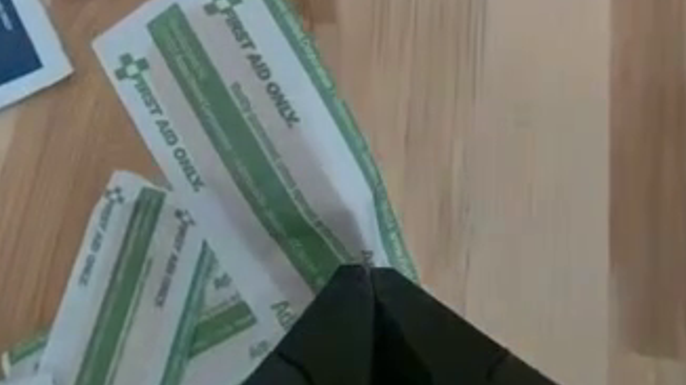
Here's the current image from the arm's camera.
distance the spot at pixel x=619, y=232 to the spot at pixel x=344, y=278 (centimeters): 14
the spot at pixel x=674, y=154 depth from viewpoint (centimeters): 22
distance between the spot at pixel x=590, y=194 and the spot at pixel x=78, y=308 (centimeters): 15
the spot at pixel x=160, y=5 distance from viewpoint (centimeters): 11
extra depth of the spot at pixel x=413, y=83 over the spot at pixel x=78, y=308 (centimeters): 4
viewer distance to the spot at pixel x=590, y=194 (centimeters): 21
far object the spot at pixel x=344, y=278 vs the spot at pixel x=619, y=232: spot at pixel x=619, y=232
